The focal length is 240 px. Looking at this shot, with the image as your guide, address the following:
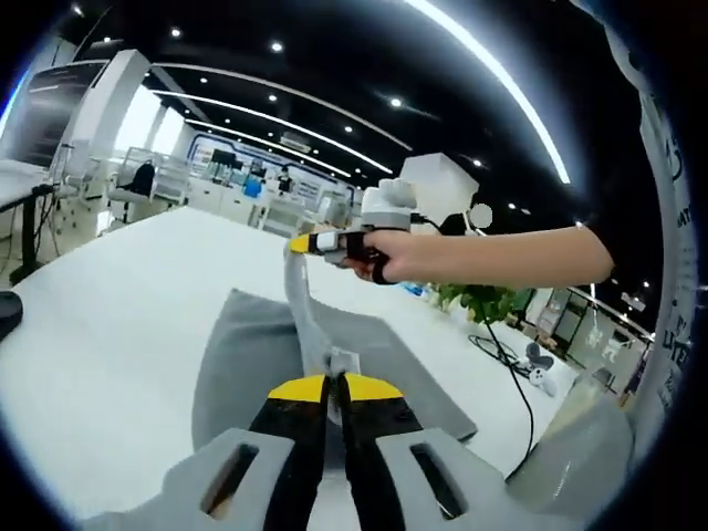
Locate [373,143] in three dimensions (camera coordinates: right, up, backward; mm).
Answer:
(610, 2740, -4577)

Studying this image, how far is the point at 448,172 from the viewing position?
3.471m

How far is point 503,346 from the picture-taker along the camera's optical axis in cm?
79.3

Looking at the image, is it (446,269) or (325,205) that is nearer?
(446,269)

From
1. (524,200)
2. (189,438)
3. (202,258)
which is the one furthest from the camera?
(524,200)

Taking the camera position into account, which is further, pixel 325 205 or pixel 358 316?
pixel 325 205

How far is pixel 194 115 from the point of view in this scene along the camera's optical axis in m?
4.405

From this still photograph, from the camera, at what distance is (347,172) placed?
18.190ft

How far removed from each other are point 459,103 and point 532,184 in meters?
2.023

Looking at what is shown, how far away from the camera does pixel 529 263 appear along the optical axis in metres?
0.181

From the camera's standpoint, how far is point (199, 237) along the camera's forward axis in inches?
23.71

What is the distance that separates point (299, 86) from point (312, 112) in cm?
93.2

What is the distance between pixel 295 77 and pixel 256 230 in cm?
351.9

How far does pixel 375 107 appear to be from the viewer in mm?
3212

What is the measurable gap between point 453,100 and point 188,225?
131.92 inches

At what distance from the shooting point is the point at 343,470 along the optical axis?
0.152 meters

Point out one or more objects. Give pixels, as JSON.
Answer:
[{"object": "white table", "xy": [100, 321]}, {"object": "grey cloth towel", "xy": [332, 343]}]

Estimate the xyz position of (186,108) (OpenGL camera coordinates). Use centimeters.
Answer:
(-431.1, 433.8, -410.9)
